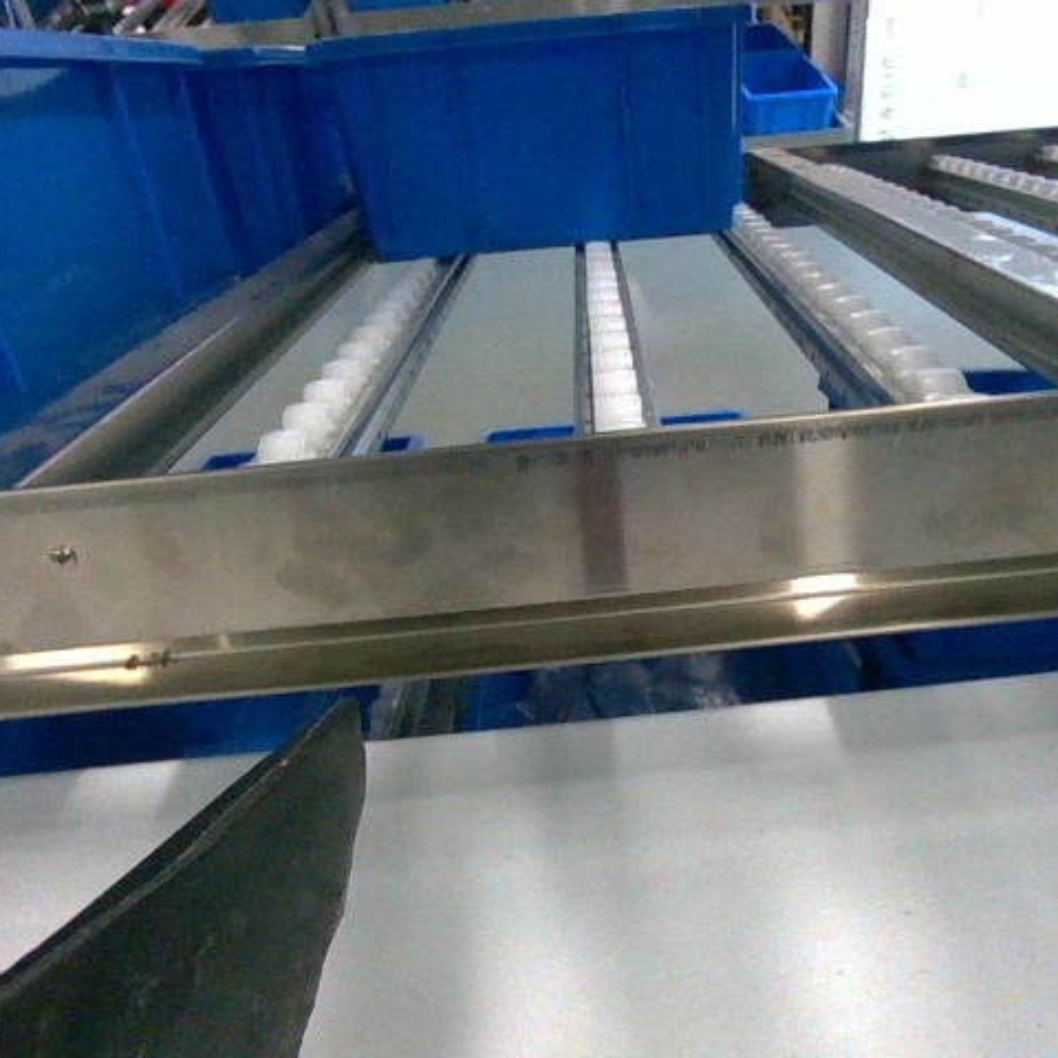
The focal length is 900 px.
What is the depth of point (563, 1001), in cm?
32.5
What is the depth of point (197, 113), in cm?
63.9
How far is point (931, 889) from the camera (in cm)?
35.2
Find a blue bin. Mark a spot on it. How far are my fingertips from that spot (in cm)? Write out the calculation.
Where the fingertips would meet: at (721, 751), depth ≈ 10.0 cm
Blue bin: at (649, 159), depth ≈ 74.3 cm
Ahead = object depth - fingertip depth = 74.3 - 10.0 = 64.3 cm
Right of the fingertips ≈ -0.5 cm
Down from the fingertips ≈ -34.8 cm
Total distance = √(ahead² + right² + down²) = √(64.3² + (-0.5)² + (-34.8)²) = 73.1 cm
